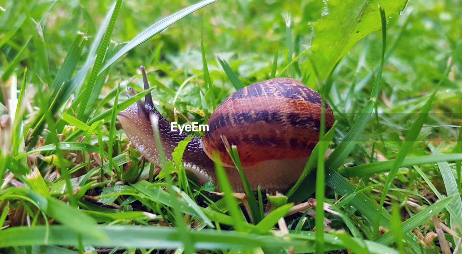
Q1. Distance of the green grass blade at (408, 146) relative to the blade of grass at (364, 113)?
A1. Estimated: 0.019 metres.

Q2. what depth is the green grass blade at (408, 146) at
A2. About 0.082 metres.

